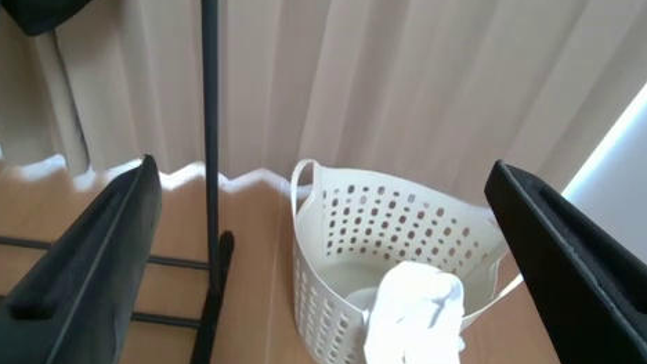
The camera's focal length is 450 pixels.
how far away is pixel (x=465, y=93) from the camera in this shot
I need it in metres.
It's about 1.18 metres away.
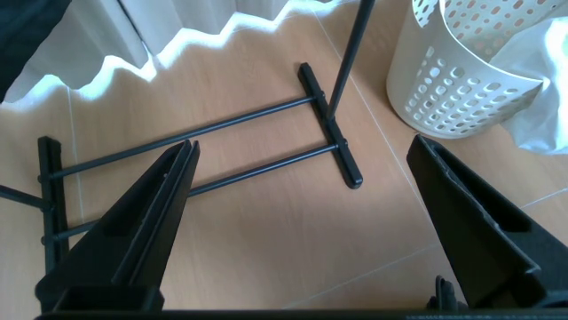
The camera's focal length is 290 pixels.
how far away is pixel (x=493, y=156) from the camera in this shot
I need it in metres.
It's about 0.79 metres away.
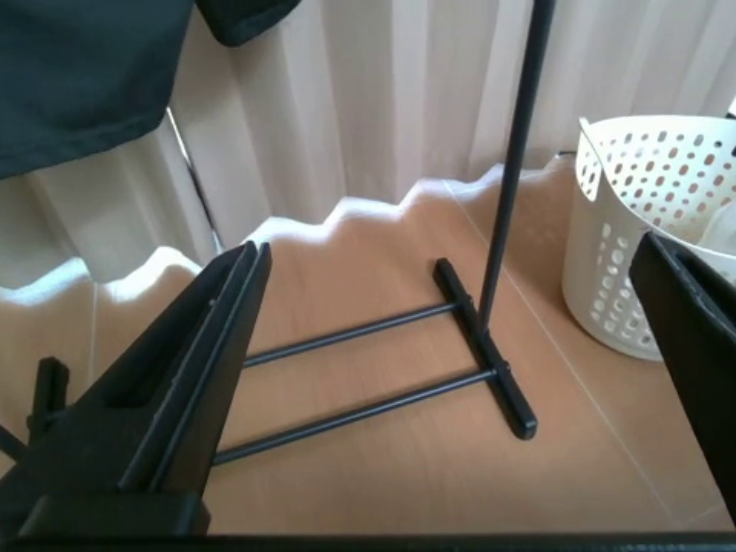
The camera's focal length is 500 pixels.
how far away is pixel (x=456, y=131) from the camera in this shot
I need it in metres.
It's about 1.12 metres away.
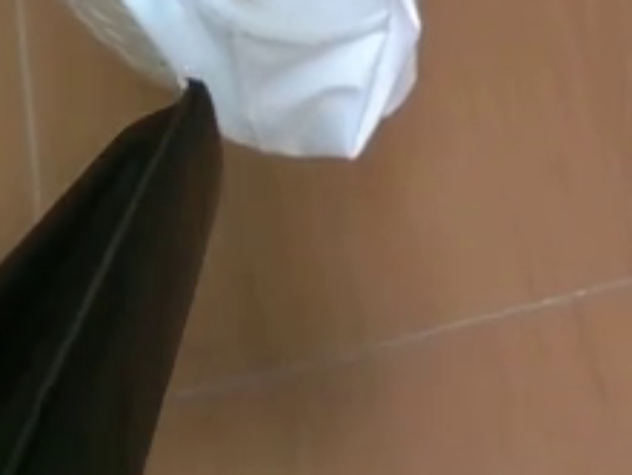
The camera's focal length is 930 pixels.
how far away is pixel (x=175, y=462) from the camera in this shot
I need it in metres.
It's about 0.72 metres away.
